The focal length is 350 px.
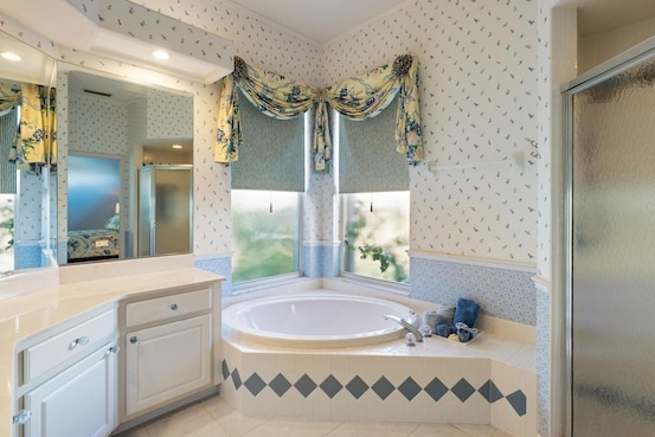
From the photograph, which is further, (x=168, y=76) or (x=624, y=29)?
(x=168, y=76)

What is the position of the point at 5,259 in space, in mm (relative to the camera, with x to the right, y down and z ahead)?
(-1551, 198, 1644)

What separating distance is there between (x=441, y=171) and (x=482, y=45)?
0.88m

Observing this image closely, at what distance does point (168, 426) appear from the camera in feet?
6.45

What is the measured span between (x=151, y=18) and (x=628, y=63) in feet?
7.85

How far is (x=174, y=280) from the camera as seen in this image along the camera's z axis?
2.12m

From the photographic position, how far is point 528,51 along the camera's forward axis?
2.10m

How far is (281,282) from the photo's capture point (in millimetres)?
3230

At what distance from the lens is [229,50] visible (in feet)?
7.71

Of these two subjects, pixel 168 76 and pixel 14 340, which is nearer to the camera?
pixel 14 340

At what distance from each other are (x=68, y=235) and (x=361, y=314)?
2134 millimetres

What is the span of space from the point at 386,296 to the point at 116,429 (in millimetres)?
2007

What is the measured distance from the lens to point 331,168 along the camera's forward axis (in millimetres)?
3283

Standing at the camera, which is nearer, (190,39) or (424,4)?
(190,39)

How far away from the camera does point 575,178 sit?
63.7 inches

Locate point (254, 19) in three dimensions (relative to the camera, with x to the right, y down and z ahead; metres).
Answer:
(-0.62, -1.67, 2.83)

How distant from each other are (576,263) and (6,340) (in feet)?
7.50

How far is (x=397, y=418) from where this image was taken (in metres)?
2.02

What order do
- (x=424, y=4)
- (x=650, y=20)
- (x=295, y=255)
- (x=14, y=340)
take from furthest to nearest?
(x=295, y=255) > (x=424, y=4) > (x=650, y=20) > (x=14, y=340)

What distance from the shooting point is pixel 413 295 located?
9.04 feet

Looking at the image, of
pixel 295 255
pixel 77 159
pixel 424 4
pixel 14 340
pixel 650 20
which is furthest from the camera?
pixel 295 255

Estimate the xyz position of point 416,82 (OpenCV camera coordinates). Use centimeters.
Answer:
(67, -104, 260)

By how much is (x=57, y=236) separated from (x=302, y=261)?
6.45ft
